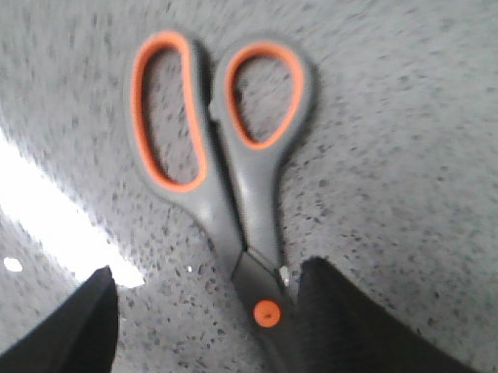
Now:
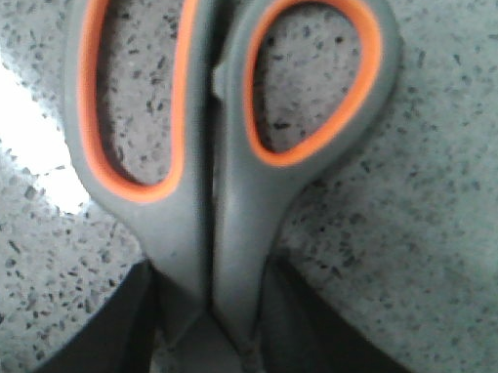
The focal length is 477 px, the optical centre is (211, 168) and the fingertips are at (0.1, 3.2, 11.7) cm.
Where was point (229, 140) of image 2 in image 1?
[229, 140]
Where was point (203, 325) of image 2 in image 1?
[245, 259]
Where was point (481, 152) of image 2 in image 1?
[394, 128]
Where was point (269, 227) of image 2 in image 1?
[268, 186]
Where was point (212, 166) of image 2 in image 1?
[223, 160]
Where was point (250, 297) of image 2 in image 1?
[270, 234]
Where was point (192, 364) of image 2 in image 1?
[245, 289]
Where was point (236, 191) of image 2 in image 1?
[242, 169]
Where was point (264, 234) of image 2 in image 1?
[266, 191]
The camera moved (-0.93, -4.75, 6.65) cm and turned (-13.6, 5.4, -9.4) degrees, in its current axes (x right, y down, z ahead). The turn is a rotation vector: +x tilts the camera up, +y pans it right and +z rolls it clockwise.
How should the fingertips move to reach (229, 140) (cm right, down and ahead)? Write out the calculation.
Same point in image 1: (229, 140)
Lens distortion: small
Without the rotation = (229, 140) rotated by (13.6, -5.4, 9.4) degrees = (198, 23)
Parallax in y = 23 − 140 = -117 px
Pixels from centre = 23 − 168 = -145 px
Depth = (focal length × move down − pixels from centre × move ahead) / parallax = (477 × (-4.75) − (-145) × 6.65) / (-117) = (-2265.75 − (-964.25)) / (-117) = -1301.5 / (-117) = 11.1 cm
Right of the camera = (x − centre x) × depth / focal length = (229 − 211) × 11.1 / 477 = 0.4 cm
Down from the camera = (y − centre y) × depth / focal length = (140 − 168) × 11.1 / 477 = -0.7 cm
From the fingertips = (right, down, depth) − fingertips = (0.4, -0.7, 11.1) − (0.1, 3.2, 11.7) = (0.3, -3.9, -0.6) cm
Between the fingers? no
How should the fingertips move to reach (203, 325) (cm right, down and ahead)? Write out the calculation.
Same point in image 1: (245, 259)
Lens distortion: small
Without the rotation = (245, 259) rotated by (13.6, -5.4, 9.4) degrees = (194, 146)
Parallax in y = 146 − 325 = -179 px
Pixels from centre = 146 − 168 = -22 px
Depth = (focal length × move down − pixels from centre × move ahead) / parallax = (477 × (-4.75) − (-22) × 6.65) / (-179) = (-2265.75 − (-146.3)) / (-179) = -2119.45 / (-179) = 11.8 cm
Right of the camera = (x − centre x) × depth / focal length = (203 − 211) × 11.8 / 477 = -0.2 cm
Down from the camera = (y − centre y) × depth / focal length = (325 − 168) × 11.8 / 477 = 3.9 cm
From the fingertips = (right, down, depth) − fingertips = (-0.2, 3.9, 11.8) − (0.1, 3.2, 11.7) = (-0.3, 0.7, 0.1) cm
Between the fingers? yes
